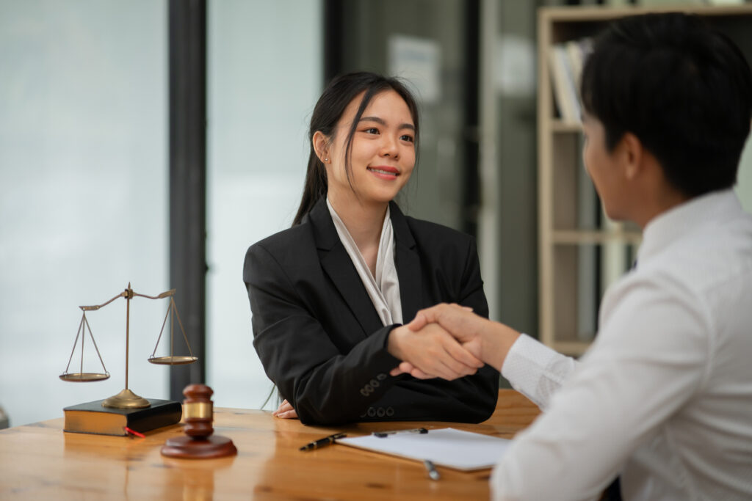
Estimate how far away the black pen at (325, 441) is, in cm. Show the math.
Edge pixels: (300, 450), (345, 434)
Real size parallel to the image plane ≈ 6.4 cm
Apparent size = √((345 - 300)² + (450 - 434)²) = 48 px
Focal length ≈ 1560 px
Depth = focal length · real size / apparent size = 1560 · 6.4 / 48 = 208.0 cm
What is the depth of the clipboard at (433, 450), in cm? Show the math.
Edge pixels: (340, 438), (492, 467)
Real size parallel to the image plane ≈ 20.3 cm
Apparent size = √((492 - 340)² + (467 - 438)²) = 155 px
Depth = focal length · real size / apparent size = 1560 · 20.3 / 155 = 204.3 cm
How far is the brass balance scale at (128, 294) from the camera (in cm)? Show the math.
Edge pixels: (68, 357), (198, 357)
Real size parallel to the image plane ≈ 18.0 cm
Apparent size = 198 - 68 = 130 px
Depth = focal length · real size / apparent size = 1560 · 18.0 / 130 = 216.0 cm
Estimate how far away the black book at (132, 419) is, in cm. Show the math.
Edge pixels: (63, 418), (181, 415)
Real size parallel to the image plane ≈ 16.3 cm
Apparent size = √((181 - 63)² + (418 - 415)²) = 118 px
Depth = focal length · real size / apparent size = 1560 · 16.3 / 118 = 215.5 cm
